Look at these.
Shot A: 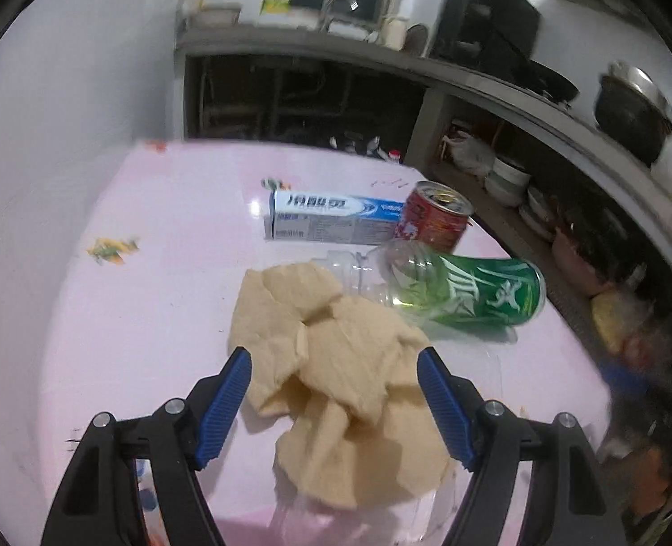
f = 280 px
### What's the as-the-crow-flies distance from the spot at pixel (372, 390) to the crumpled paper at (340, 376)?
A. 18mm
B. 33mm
A

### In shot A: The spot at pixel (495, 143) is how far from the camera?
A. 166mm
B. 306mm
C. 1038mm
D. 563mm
C

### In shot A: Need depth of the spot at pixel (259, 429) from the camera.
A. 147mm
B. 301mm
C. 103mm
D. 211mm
A

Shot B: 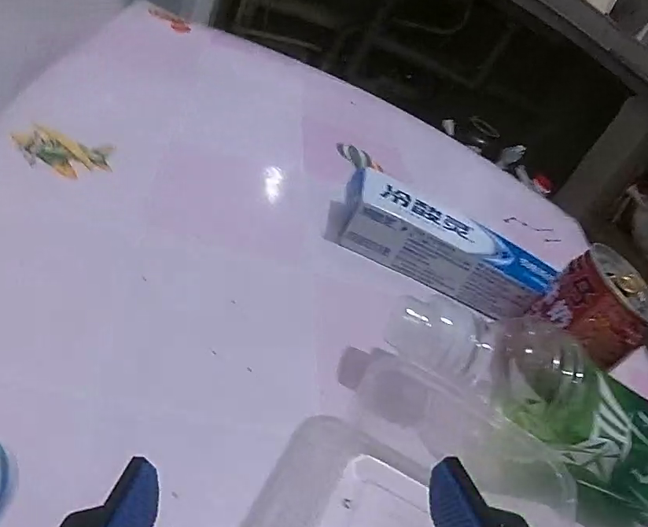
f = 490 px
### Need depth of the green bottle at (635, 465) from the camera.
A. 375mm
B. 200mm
B

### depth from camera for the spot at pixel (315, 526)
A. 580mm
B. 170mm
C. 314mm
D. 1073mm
B

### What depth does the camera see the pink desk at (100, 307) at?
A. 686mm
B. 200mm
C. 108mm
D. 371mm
B

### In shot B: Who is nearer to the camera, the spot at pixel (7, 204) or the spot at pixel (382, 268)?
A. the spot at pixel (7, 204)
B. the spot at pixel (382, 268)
A

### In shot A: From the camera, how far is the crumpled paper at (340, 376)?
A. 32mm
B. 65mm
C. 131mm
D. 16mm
C

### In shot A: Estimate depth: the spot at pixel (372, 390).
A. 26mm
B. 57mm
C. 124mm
C

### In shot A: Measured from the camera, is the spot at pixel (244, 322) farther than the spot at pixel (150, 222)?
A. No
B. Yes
A

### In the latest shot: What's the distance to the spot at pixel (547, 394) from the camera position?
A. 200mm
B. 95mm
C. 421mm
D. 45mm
A

